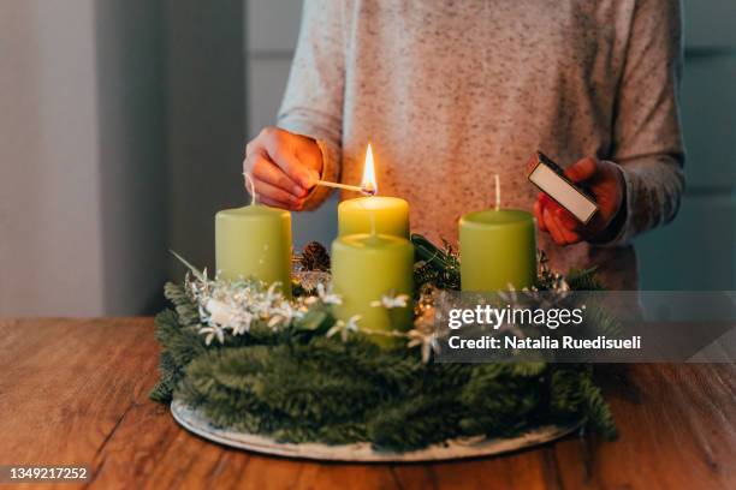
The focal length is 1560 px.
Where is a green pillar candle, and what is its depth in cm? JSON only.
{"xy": [373, 281], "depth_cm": 132.9}
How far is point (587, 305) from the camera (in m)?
1.450
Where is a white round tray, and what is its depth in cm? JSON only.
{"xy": [362, 450], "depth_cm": 131.1}
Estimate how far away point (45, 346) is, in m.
1.648
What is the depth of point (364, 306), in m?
1.331
